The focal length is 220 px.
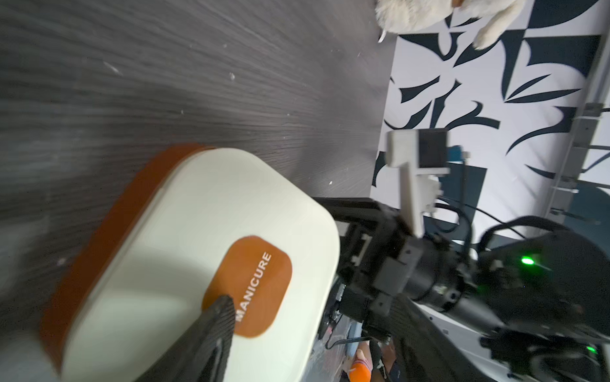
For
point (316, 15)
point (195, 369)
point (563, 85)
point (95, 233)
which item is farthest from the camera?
point (563, 85)

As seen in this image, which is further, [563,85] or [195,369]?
[563,85]

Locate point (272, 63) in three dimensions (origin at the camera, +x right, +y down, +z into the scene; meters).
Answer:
(-0.024, -0.088, 0.161)

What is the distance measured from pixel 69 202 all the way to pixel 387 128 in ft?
2.402

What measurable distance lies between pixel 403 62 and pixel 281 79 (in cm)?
62.9

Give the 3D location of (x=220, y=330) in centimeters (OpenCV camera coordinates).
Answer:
(-3.2, 4.9, 8.4)

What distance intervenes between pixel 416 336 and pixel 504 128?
71.7cm

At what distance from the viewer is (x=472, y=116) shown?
59.1cm

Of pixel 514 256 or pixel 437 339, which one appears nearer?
pixel 437 339

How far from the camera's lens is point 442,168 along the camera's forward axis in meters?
0.173

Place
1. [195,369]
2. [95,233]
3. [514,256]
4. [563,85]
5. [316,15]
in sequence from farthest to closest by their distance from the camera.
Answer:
[563,85]
[316,15]
[514,256]
[95,233]
[195,369]

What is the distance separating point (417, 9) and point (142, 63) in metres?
0.419

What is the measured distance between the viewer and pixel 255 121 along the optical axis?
159 mm

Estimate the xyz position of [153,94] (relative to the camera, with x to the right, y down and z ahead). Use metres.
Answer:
(-0.067, -0.040, 0.096)

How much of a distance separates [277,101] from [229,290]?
5.34 inches

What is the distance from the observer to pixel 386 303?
166 mm

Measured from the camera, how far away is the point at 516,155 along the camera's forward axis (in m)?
0.562

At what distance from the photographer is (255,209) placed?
0.101 m

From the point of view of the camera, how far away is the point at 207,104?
4.76 inches

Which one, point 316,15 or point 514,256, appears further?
point 316,15

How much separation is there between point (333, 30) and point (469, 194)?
0.610m

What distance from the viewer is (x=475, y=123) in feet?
1.940

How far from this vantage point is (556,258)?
12.5cm
